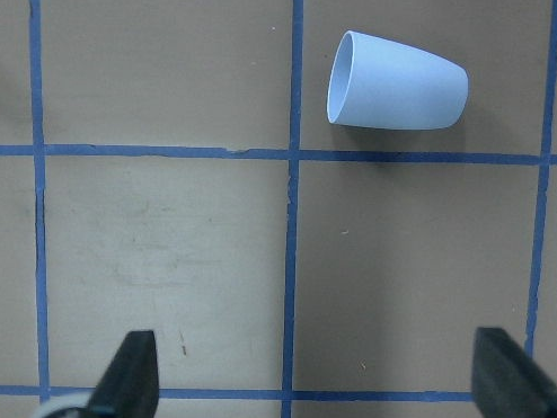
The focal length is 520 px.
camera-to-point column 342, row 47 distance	18 inches
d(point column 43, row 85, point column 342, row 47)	11 inches
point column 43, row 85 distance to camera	19 inches
